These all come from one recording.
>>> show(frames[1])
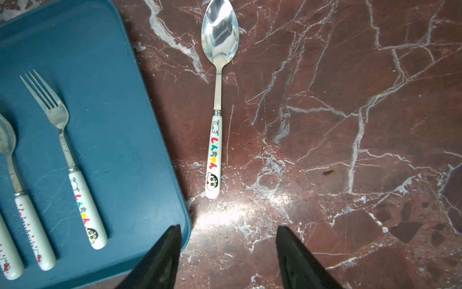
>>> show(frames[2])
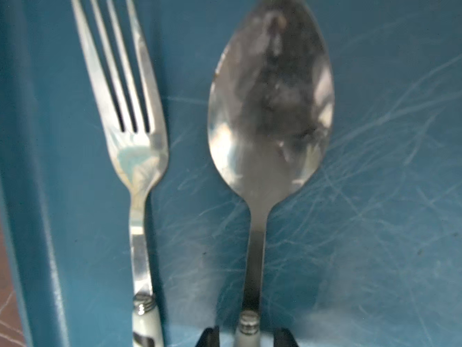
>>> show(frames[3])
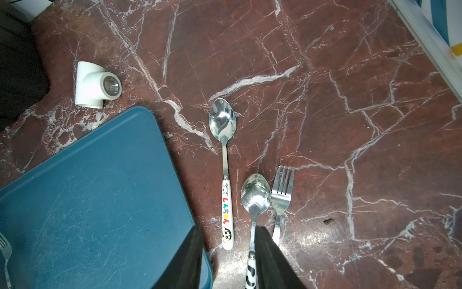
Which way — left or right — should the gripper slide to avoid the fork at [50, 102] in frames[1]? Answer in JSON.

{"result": "right"}

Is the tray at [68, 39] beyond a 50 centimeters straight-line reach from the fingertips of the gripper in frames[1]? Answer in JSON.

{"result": false}

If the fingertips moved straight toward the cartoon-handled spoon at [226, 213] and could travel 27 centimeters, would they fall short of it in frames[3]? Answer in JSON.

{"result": false}

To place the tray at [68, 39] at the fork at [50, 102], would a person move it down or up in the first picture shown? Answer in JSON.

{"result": "down"}

